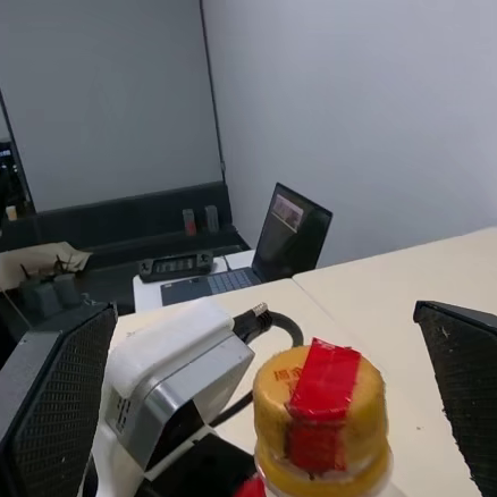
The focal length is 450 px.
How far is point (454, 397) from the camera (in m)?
0.088
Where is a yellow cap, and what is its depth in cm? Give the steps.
Location: (292, 436)
Endpoints: (256, 427), (386, 423)
Span in the image = sqrt((386 - 256)^2 + (427 - 423)^2) = 130 px
True span ≈ 2.6 cm
Distance = focal length * true span / span in the image = 450 * 2.6 / 130 = 9.0 cm
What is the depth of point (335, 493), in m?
0.089
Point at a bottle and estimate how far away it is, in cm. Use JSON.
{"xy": [320, 490], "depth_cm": 8.9}
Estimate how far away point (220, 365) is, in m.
0.128
